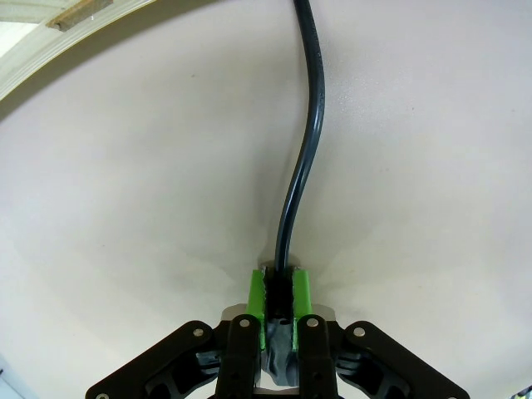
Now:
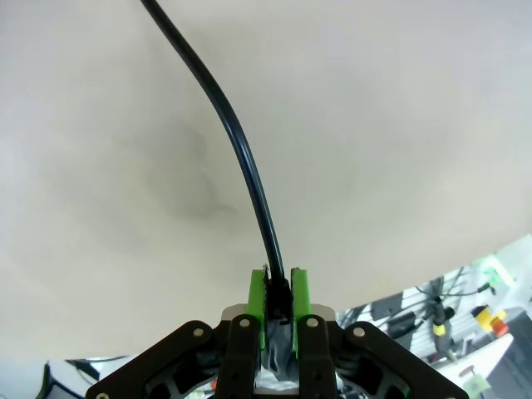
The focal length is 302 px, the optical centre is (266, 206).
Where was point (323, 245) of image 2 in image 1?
[491, 366]
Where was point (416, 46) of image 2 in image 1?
out of view
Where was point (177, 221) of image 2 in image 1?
hidden
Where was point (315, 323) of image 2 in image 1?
on the gripper
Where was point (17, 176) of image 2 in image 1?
hidden
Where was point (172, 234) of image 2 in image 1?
hidden
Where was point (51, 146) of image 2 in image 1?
hidden
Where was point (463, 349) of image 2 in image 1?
out of view
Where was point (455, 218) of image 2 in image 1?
out of view
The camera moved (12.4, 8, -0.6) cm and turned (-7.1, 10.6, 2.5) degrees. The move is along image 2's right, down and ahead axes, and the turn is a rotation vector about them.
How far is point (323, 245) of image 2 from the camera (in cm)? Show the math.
Match in image 1: (491, 366)
Lens distortion: too large to triangulate
Depth ≈ 24.8 cm
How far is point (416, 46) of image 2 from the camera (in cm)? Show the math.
Match in image 1: out of view, so can't triangulate
Depth ≈ 17.5 cm
